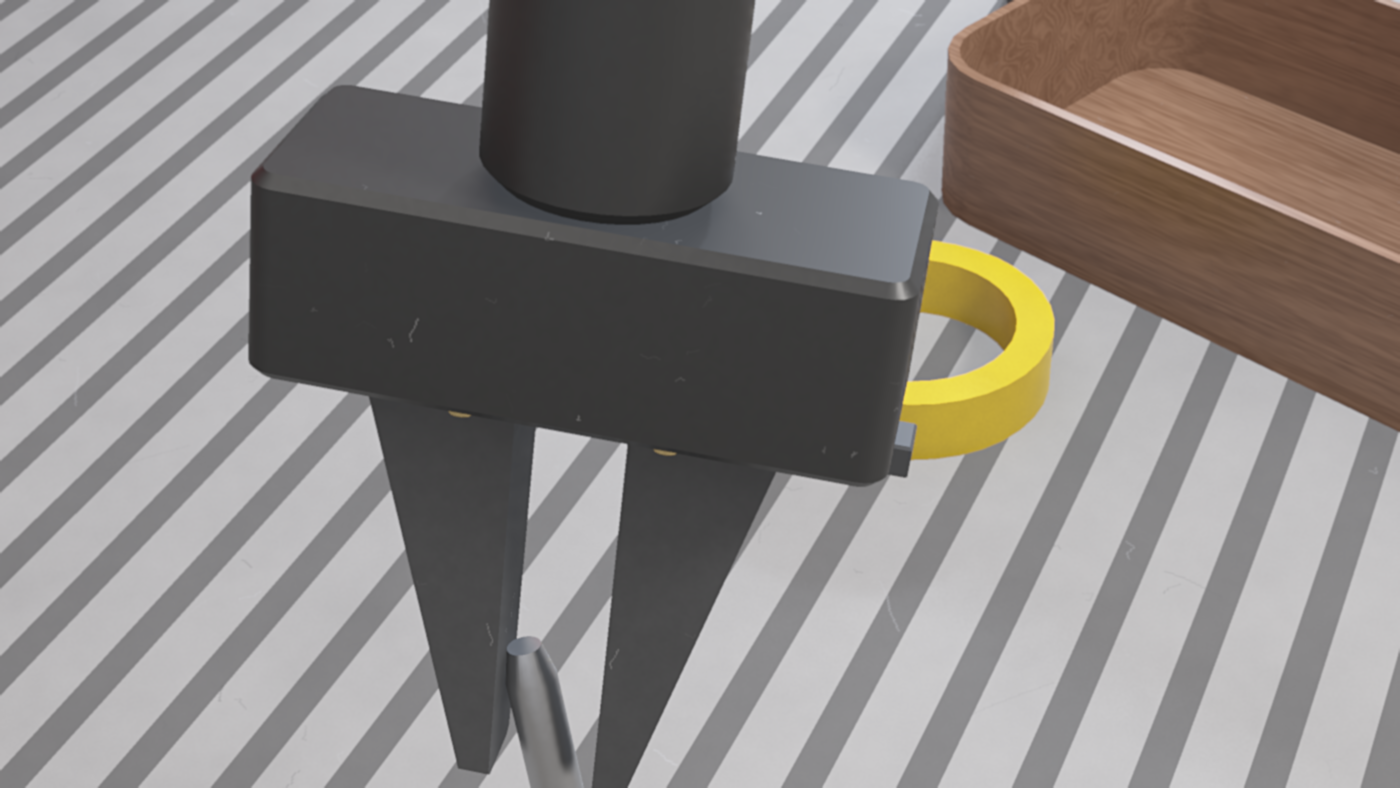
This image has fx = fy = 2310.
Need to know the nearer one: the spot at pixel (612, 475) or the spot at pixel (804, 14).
Pretty sure it's the spot at pixel (612, 475).
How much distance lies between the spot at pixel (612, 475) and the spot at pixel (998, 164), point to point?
My estimate is 8.1 inches.
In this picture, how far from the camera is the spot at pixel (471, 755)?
Approximately 16.5 inches.
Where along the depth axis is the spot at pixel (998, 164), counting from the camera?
Roughly 34.7 inches from the viewpoint.
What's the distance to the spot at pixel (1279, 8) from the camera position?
37.3 inches from the camera.
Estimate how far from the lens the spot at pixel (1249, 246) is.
Close to 31.8 inches.
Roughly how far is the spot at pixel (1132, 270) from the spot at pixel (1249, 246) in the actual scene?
That's roughly 2.2 inches.
